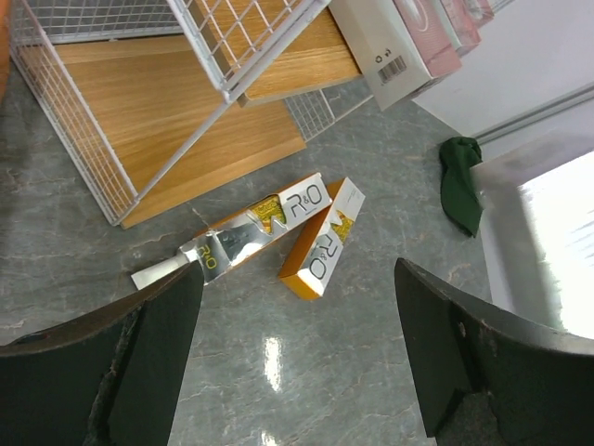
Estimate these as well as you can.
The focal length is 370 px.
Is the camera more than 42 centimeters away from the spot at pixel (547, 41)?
Yes.
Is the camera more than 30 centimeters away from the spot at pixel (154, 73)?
Yes.
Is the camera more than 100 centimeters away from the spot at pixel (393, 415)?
No.
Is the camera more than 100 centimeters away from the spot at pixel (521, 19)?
No.
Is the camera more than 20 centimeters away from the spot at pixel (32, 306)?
Yes.
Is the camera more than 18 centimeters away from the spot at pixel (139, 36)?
Yes.
